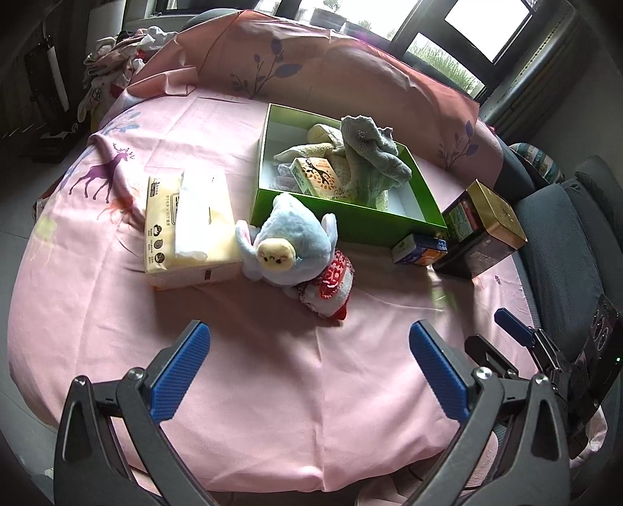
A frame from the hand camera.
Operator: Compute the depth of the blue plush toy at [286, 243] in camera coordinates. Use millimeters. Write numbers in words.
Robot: One hundred seventy-four millimetres
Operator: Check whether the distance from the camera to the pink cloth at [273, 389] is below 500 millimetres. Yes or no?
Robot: Yes
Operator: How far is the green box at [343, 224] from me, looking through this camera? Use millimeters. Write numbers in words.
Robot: Two hundred eighty-two millimetres
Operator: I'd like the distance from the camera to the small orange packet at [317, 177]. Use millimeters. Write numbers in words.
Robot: Two hundred seventy-four millimetres
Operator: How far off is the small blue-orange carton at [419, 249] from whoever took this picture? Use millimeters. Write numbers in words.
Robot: Two hundred ninety-seven millimetres
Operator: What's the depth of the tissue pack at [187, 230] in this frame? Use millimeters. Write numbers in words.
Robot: One hundred eighty millimetres
